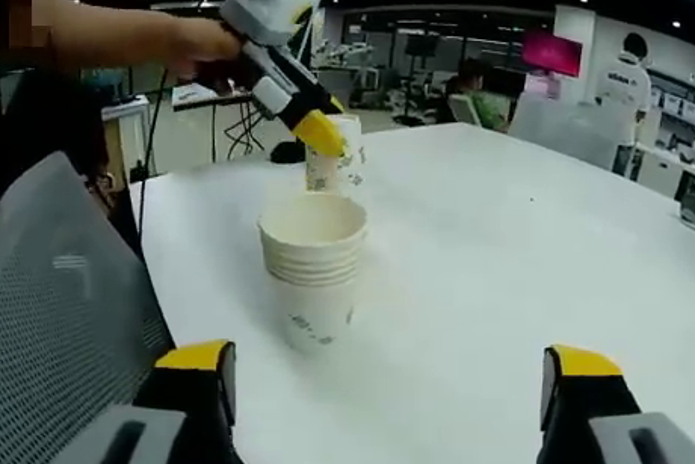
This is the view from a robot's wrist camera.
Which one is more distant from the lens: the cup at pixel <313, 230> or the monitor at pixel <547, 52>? monitor
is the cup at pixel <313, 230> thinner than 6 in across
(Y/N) Y.
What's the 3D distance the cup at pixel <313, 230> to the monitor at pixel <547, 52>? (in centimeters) 308
